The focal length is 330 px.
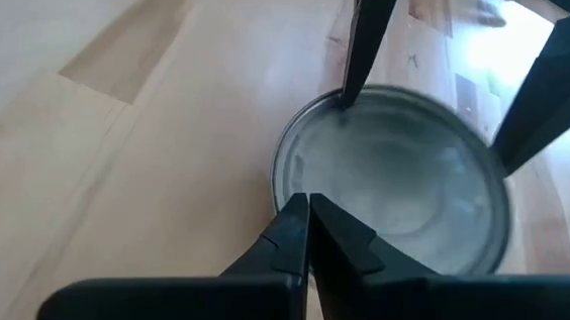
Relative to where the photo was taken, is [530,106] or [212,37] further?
[212,37]

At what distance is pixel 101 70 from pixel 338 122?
0.099 m

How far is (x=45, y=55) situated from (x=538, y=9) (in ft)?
1.366

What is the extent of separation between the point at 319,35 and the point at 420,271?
0.517 feet

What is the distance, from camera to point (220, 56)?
0.156m

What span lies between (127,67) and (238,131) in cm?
5.3

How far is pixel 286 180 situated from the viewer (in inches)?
5.04

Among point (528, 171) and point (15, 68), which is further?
point (528, 171)

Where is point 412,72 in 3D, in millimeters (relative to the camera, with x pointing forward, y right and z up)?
(208, 81, 56)

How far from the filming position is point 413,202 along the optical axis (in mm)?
135

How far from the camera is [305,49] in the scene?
0.588 ft

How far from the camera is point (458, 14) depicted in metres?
0.262

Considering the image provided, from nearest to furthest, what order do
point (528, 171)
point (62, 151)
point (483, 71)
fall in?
point (62, 151) → point (528, 171) → point (483, 71)

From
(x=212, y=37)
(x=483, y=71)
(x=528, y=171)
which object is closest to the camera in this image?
(x=212, y=37)

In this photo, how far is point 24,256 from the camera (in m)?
0.098

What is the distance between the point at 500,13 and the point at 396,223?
27.0 centimetres

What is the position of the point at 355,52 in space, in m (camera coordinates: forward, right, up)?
(0.116, 0.025, 0.038)

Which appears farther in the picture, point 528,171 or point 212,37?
point 528,171

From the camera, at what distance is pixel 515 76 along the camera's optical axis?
255 millimetres

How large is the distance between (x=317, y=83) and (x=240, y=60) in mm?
42

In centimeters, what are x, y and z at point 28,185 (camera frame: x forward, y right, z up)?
(10.5, -8.4, -0.8)

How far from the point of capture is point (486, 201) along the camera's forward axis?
0.133m

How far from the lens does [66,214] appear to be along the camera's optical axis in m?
0.106
